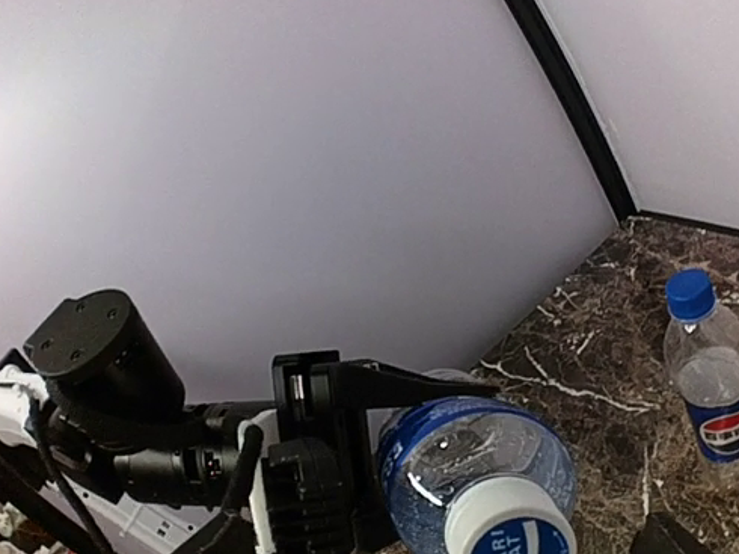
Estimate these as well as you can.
Side of the white cap @ (512, 547) the gripper is on (as seen in the image): left
Which way the blue cap @ (689, 290) moves to reach the white cap @ (512, 547), left or right in the image: left.
To reach the blue cap @ (689, 290), the bottle @ (478, 482) would have to move horizontally in the image, toward the right.
toward the white cap @ (512, 547), the camera-relative depth direction for the blue cap @ (689, 290): closer
Pushing the bottle @ (478, 482) to the blue cap @ (689, 290) moves it, in depth from the camera, farther
